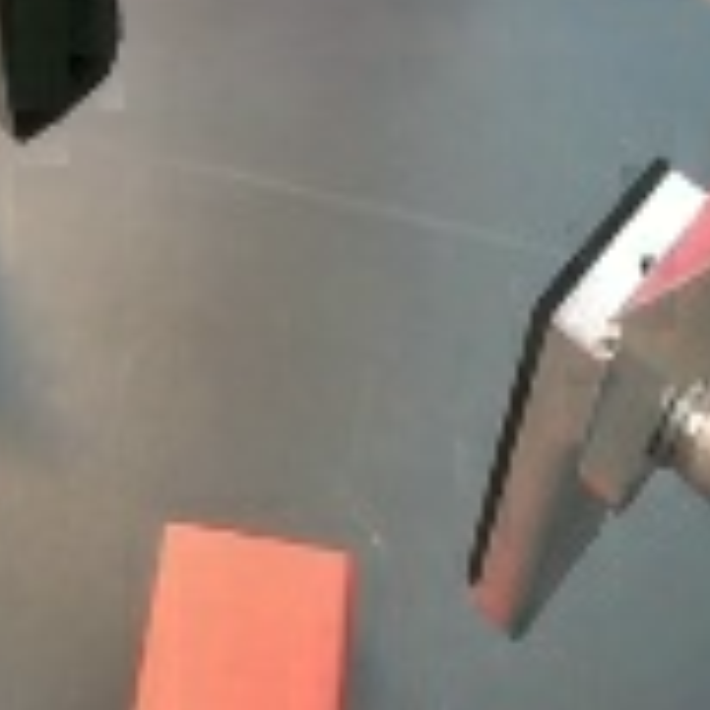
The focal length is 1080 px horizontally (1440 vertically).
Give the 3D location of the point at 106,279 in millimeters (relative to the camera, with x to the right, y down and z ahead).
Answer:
(-64, -15, 273)

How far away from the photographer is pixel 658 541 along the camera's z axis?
0.25 metres

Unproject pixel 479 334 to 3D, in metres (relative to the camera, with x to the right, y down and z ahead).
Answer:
(0.030, -0.003, 0.275)

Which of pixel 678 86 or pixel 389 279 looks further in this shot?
pixel 678 86

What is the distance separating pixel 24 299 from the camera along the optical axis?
0.27m

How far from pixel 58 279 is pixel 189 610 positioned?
9.0 cm

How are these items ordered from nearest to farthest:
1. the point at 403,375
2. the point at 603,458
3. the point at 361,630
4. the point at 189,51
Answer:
the point at 603,458 → the point at 361,630 → the point at 403,375 → the point at 189,51

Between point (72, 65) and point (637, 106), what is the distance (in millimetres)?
187

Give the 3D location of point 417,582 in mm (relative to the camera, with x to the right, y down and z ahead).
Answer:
(13, 38, 240)

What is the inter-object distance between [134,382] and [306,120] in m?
0.08

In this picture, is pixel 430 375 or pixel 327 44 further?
pixel 327 44

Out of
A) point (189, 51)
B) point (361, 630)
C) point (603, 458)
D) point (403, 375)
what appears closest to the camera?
point (603, 458)

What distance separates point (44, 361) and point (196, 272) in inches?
1.69

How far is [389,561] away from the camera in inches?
9.51

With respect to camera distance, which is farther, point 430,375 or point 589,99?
point 589,99

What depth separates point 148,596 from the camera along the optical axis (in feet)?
0.76

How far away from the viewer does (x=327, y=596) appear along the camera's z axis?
0.22 metres

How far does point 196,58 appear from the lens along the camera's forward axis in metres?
0.32

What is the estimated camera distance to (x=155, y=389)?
0.847 ft

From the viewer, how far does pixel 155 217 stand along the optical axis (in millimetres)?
285

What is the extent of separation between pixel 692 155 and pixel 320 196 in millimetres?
103

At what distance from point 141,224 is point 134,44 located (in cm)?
5.3

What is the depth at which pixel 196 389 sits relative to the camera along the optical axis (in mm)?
259
